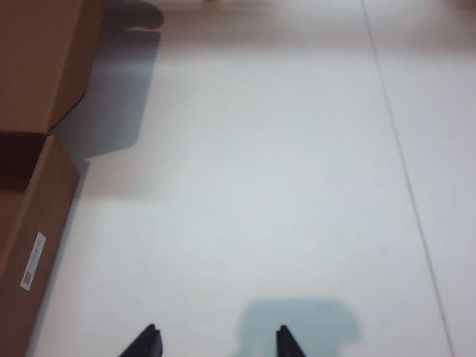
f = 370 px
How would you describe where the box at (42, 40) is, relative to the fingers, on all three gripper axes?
left: 19.3cm, then up: 2.4cm, then forward: 30.1cm
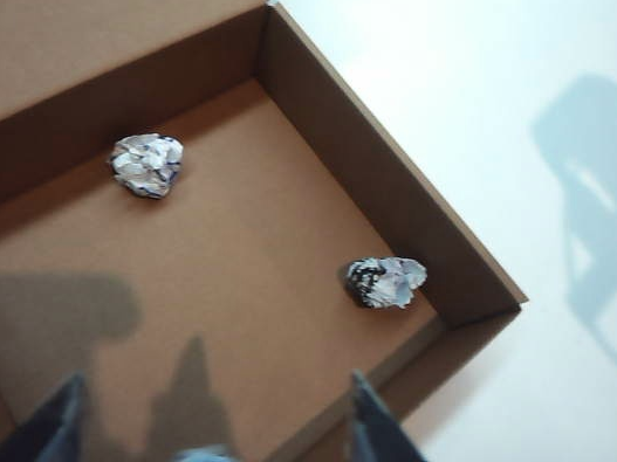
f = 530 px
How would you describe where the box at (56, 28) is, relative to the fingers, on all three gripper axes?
left: 8.7cm, then up: 2.4cm, then forward: 17.7cm
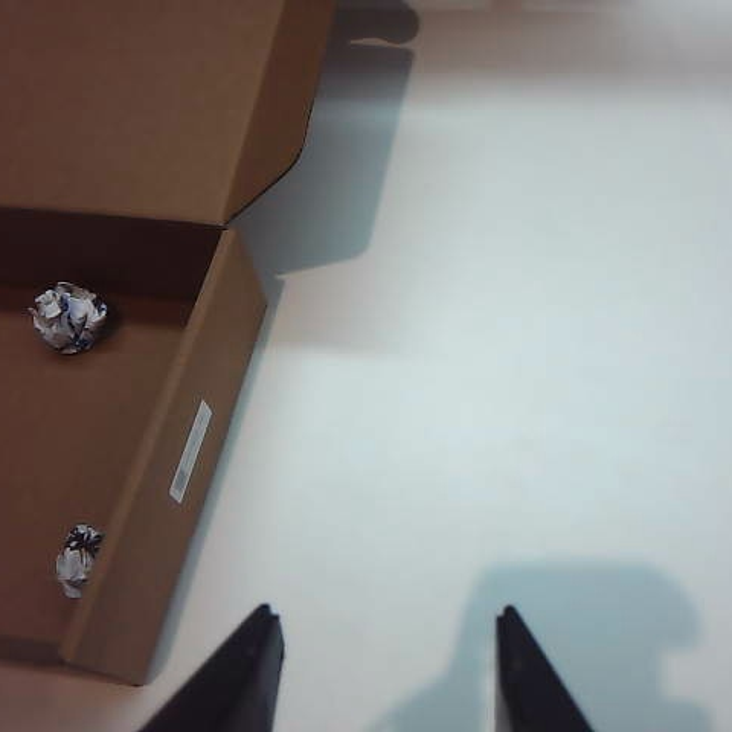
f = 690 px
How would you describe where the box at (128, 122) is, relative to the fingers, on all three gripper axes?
left: 15.9cm, then up: 0.4cm, then forward: 28.9cm
